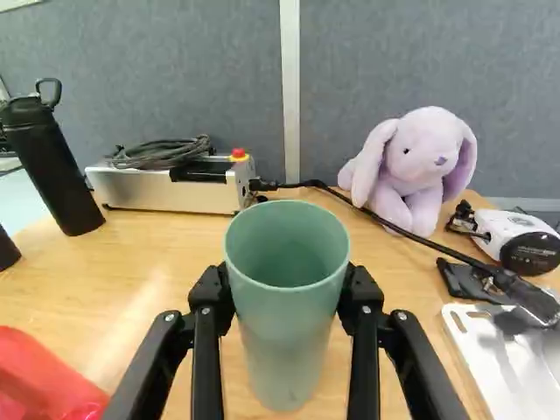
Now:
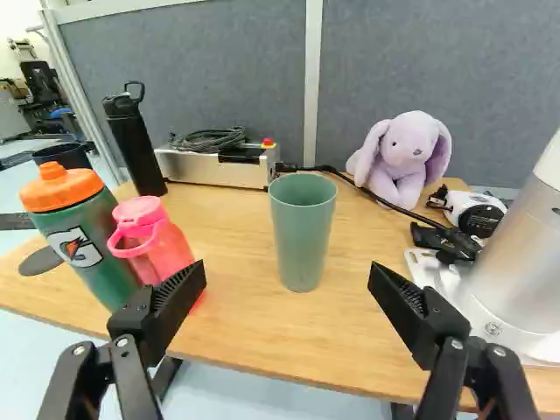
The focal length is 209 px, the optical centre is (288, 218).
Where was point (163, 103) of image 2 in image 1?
[107, 109]
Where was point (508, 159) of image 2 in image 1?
[523, 165]
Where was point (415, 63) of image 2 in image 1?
[416, 52]
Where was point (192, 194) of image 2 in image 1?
[138, 225]
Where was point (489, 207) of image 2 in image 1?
[544, 236]
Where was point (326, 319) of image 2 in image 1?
out of view
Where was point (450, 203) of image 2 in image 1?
[483, 228]
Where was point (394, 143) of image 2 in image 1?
[406, 151]
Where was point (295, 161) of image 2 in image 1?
[275, 176]
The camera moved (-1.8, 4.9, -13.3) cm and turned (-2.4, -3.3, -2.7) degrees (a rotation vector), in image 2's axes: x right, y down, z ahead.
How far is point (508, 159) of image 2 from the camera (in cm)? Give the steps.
In image 1: (523, 165)
Lens distortion: too large to triangulate
Depth by eye ≈ 62.6 cm
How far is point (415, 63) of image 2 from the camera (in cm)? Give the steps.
In image 1: (416, 52)
Lens distortion: small
Corrected for the turn = (416, 52) rotated by (2.4, 3.3, 2.7) degrees = (447, 37)
Disparity in x = 447 - 415 = 32 px
Pixels from centre = 447 - 288 = 159 px
Depth = (focal length · move right - pixels from centre · move ahead) / disparity = (209 · (-1.8) - 159 · (-13.3)) / 32 = (-376.2 - (-2114.7)) / 32 = 1738.5 / 32 = 54.3 cm
